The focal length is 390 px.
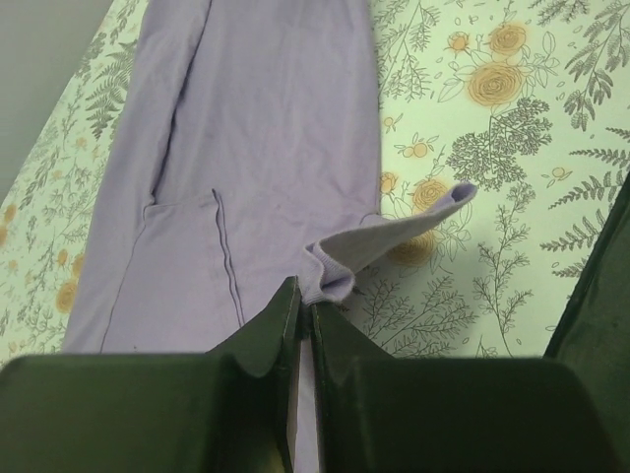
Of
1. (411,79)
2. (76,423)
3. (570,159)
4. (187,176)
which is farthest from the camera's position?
(187,176)

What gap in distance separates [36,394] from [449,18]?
406 mm

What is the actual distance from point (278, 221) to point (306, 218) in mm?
29

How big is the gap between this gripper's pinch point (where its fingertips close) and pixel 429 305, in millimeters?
170

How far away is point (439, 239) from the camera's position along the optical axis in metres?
0.298

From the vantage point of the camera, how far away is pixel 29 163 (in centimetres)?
57.9

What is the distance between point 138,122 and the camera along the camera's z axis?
0.472m

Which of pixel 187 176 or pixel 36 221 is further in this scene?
pixel 36 221

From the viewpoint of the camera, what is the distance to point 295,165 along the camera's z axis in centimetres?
37.0

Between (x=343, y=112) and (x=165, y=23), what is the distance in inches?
12.21

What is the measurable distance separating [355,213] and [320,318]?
0.773 ft

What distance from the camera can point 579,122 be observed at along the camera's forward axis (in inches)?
10.91

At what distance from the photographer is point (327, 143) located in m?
0.361

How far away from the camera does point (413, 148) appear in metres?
0.326

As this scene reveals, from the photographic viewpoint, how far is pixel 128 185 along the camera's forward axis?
1.494 feet

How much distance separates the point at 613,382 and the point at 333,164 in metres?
0.256

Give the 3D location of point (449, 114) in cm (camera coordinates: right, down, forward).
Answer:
(11.9, -10.4, 32.0)

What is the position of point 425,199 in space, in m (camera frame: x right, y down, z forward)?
(0.095, -0.033, 0.310)

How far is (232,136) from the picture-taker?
411 millimetres

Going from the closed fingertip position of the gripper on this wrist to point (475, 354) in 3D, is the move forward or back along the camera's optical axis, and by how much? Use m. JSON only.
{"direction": "forward", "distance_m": 0.118}

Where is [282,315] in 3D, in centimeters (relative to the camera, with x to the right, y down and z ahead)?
(-0.7, 2.0, 10.4)

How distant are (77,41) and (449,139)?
0.608 m

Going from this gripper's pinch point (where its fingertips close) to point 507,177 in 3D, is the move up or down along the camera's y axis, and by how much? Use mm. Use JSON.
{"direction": "up", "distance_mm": 65}

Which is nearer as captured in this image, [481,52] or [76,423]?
[76,423]

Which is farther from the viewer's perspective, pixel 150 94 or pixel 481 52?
pixel 150 94

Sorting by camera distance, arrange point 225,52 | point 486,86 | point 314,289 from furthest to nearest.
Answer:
point 225,52, point 486,86, point 314,289

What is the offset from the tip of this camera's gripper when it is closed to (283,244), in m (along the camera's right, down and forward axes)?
(-0.020, -0.014, 0.204)
